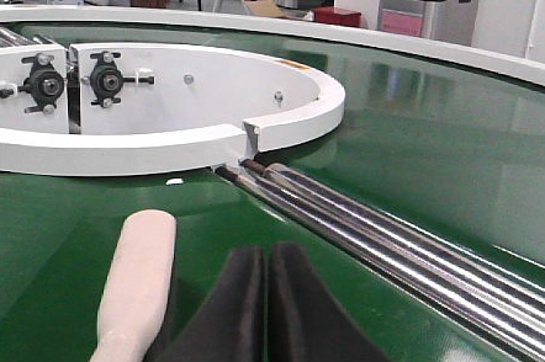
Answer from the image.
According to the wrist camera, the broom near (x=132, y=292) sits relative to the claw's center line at 13.6 centimeters down.
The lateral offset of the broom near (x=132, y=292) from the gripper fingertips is 7.2 centimeters to the left.
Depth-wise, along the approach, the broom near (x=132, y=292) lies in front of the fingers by 18.8 centimeters.
